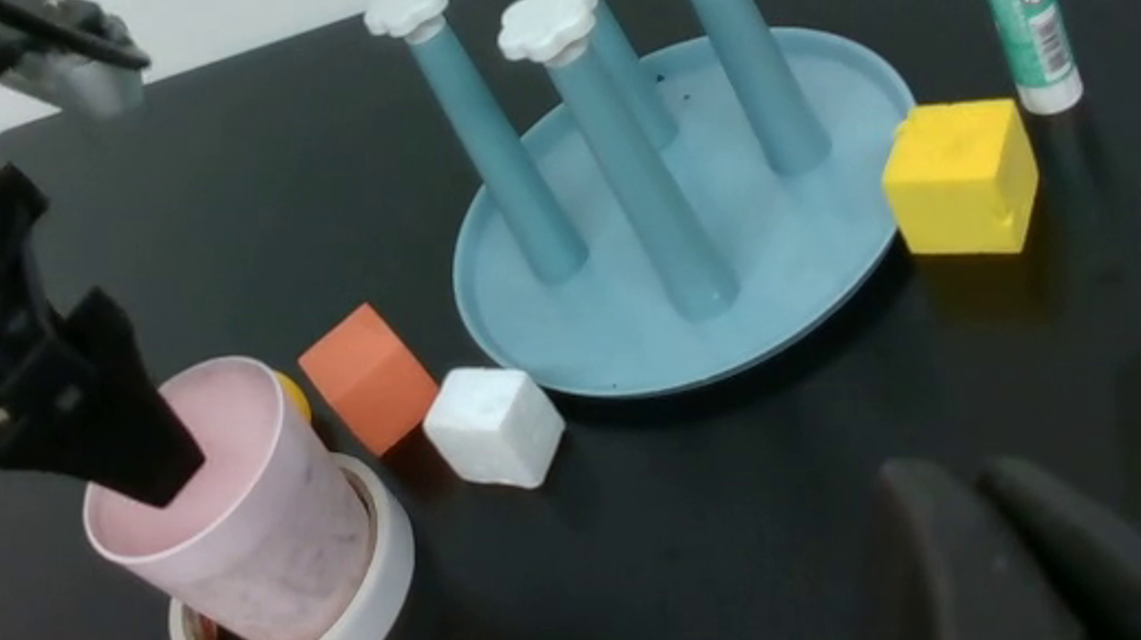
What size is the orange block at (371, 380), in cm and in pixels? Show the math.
Real span: about 4.3 cm
Endpoints: (331, 332), (414, 432)
Span in pixels = sqrt((414 - 331)^2 + (432 - 332)^2) = 130 px
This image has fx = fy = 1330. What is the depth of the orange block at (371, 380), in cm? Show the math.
Depth = focal length * real span / span in pixels = 1330 * 4.3 / 130 = 44.0 cm
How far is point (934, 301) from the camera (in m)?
0.386
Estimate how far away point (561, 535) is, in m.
0.392
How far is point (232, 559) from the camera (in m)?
0.361
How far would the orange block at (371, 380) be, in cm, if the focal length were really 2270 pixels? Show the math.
Depth = focal length * real span / span in pixels = 2270 * 4.3 / 130 = 75.1 cm
